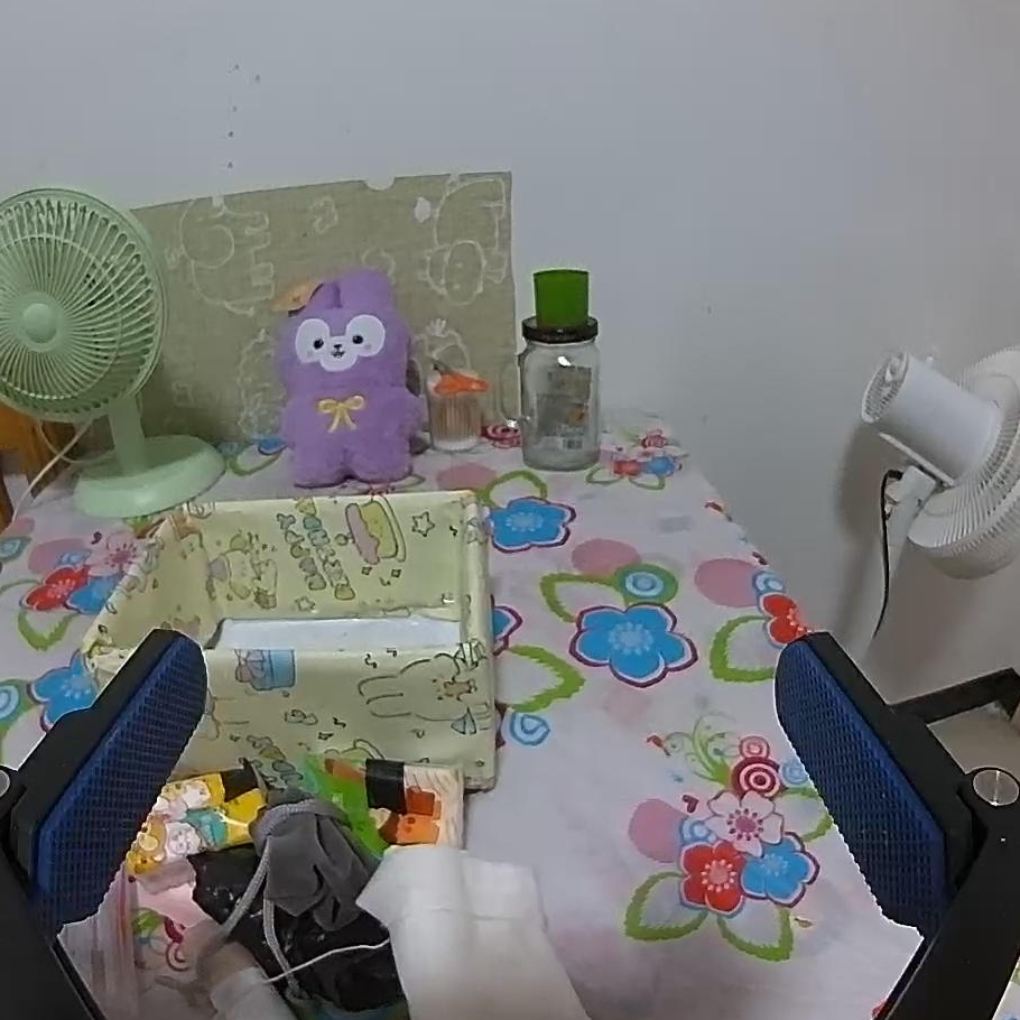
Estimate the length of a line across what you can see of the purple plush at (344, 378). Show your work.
True span: about 12.5 cm
Edges: (281, 381), (406, 377)
Apparent span = sqrt((406 - 281)^2 + (381 - 377)^2) = 125 px
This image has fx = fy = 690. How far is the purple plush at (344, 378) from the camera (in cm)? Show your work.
Depth = focal length * true span / apparent span = 690 * 12.5 / 125 = 69.0 cm
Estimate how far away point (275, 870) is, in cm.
21.2
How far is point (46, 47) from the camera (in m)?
0.577
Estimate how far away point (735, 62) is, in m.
0.649
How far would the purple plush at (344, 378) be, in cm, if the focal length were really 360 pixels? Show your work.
Depth = focal length * true span / apparent span = 360 * 12.5 / 125 = 36.0 cm
